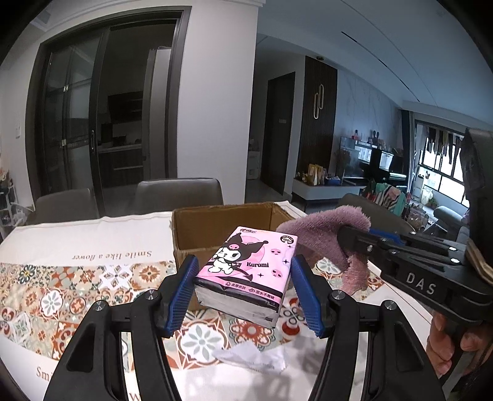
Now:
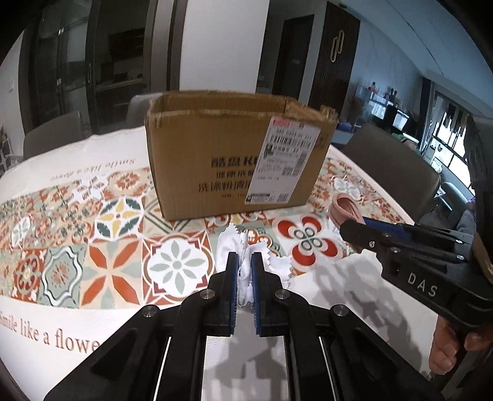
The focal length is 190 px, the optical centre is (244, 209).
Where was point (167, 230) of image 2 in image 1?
[191, 318]
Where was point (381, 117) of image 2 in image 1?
[368, 162]
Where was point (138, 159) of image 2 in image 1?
[153, 252]
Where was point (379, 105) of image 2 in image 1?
[364, 149]
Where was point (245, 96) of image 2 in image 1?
[240, 207]
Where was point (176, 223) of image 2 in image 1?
[197, 312]
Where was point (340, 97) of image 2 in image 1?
[326, 151]
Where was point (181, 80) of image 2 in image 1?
[178, 155]
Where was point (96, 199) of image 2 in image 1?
[125, 288]
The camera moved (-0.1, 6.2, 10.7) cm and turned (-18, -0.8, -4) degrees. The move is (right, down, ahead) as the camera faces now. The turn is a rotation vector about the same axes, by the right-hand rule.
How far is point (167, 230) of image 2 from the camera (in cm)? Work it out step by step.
Same point in image 1: (191, 318)
Lens distortion: too large to triangulate
Estimated depth ≈ 23.9 cm
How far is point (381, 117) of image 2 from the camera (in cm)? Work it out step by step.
Same point in image 1: (368, 162)
Lens distortion: too large to triangulate
Estimated depth ≈ 252.3 cm
